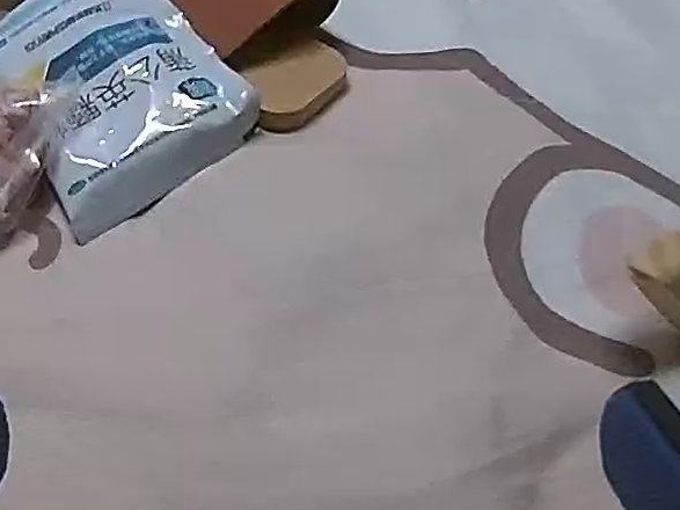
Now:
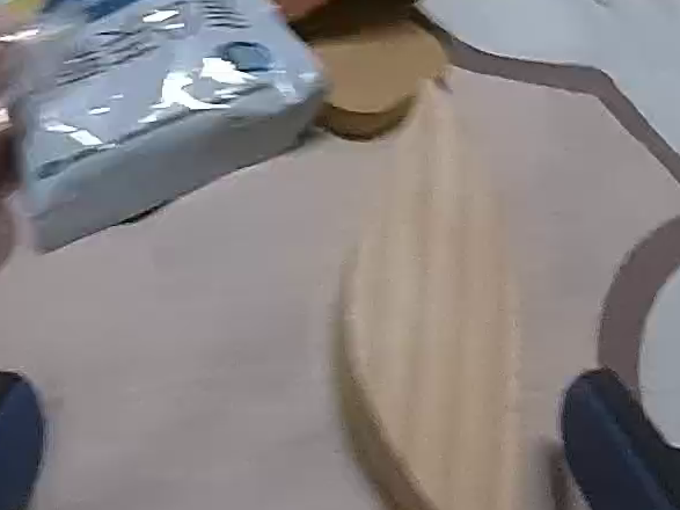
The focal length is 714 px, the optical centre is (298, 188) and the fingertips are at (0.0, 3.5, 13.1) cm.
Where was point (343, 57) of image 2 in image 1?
[267, 76]
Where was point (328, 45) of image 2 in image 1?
[254, 70]
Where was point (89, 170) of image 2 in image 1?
[103, 184]
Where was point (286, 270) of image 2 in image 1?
[254, 232]
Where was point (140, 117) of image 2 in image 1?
[131, 143]
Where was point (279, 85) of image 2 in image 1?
[223, 104]
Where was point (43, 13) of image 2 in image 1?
[49, 81]
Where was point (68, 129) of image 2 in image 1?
[83, 159]
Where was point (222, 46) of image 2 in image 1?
[179, 84]
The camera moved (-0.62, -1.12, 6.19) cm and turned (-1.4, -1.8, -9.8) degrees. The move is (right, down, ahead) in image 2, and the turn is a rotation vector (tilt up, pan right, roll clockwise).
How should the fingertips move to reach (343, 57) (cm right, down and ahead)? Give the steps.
In image 1: (267, 76)
Lens distortion: small
With the camera's turn undone = (267, 76) rotated by (1.4, 1.8, 9.8) degrees = (310, 56)
Disparity in x = 310 - 343 = -33 px
Pixels from centre = 310 - 298 = 12 px
Depth = (focal length · move right - pixels from centre · move ahead) / disparity = (714 · (-0.62) - 12 · 6.19) / (-33) = (-442.68 - 74.28) / (-33) = -516.96 / (-33) = 15.7 cm
Right of the camera = (x - centre x) · depth / focal length = (343 - 298) · 15.7 / 714 = 1.0 cm
Down from the camera = (y - centre y) · depth / focal length = (57 - 188) · 15.7 / 714 = -2.9 cm
From the fingertips = (right, down, depth) - fingertips = (1.0, -2.9, 15.7) - (0.0, 3.5, 13.1) = (1.0, -6.4, 2.6) cm
Between the fingers? no
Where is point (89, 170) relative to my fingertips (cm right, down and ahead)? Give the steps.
In image 1: (103, 184)
Lens distortion: small
With the camera's turn undone = (103, 184) rotated by (1.4, 1.8, 9.8) degrees = (132, 136)
Disparity in x = 132 - 89 = 43 px
Pixels from centre = 132 - 298 = -166 px
Depth = (focal length · move right - pixels from centre · move ahead) / disparity = (714 · (-0.62) - (-166) · 6.19) / 43 = (-442.68 - (-1027.54)) / 43 = 584.86 / 43 = 13.6 cm
Right of the camera = (x - centre x) · depth / focal length = (89 - 298) · 13.6 / 714 = -4.0 cm
Down from the camera = (y - centre y) · depth / focal length = (170 - 188) · 13.6 / 714 = -0.3 cm
From the fingertips = (right, down, depth) - fingertips = (-4.0, -0.3, 13.6) - (0.0, 3.5, 13.1) = (-4.0, -3.8, 0.5) cm
Between the fingers? no
